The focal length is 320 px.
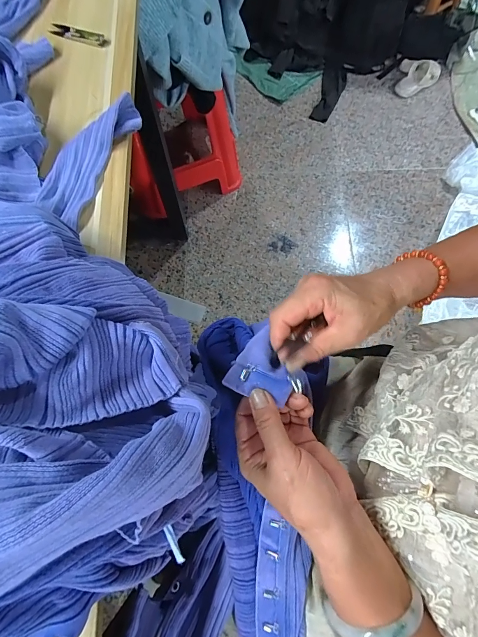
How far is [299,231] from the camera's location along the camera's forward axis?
1.218 m

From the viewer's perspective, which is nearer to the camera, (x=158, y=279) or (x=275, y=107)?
(x=158, y=279)

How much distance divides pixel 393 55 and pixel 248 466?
187.5 centimetres

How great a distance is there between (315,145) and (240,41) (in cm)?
49.7

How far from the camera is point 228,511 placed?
1.186 feet

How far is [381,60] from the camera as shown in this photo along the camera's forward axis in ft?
4.785

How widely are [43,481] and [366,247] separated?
1227mm

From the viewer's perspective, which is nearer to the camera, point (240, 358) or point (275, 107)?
point (240, 358)

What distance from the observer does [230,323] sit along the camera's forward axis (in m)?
0.426

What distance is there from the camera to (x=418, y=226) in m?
1.219

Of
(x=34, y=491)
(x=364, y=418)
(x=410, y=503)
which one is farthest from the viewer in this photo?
(x=364, y=418)

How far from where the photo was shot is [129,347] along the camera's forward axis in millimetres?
224

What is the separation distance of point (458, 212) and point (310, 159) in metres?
0.581

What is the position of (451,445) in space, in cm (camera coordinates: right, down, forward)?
(14.4, 8.6, 22.1)

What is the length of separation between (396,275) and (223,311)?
33.27 inches

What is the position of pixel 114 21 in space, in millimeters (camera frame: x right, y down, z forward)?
(-192, -460, 501)

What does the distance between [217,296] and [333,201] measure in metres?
0.588

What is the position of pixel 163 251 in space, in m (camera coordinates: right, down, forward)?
(-0.277, -0.247, 1.191)

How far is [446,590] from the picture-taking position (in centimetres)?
23.2

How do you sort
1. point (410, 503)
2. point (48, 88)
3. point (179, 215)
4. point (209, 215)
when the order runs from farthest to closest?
point (209, 215) → point (179, 215) → point (48, 88) → point (410, 503)

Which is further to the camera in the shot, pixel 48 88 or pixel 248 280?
pixel 248 280

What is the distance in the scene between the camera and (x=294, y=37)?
140.7cm

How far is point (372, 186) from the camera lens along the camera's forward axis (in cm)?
127.6
